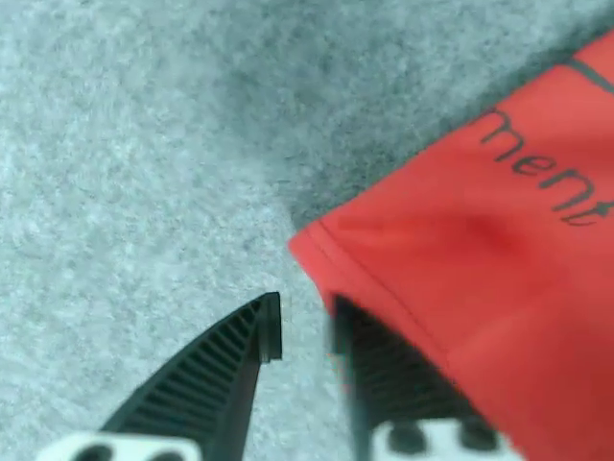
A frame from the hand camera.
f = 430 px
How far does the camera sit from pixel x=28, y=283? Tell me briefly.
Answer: 20.7 cm from the camera.
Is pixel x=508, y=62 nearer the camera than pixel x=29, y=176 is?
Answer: yes
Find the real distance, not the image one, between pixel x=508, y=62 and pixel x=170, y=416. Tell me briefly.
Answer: It comes to 15.7 cm.
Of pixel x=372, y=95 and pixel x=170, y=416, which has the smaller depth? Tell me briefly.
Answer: Pixel x=170, y=416 is closest.
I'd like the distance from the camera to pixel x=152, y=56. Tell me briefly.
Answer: 17.5 cm.
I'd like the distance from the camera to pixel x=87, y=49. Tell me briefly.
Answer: Maybe 17.8 cm.
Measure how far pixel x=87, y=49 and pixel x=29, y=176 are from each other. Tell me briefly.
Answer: It comes to 6.3 cm.
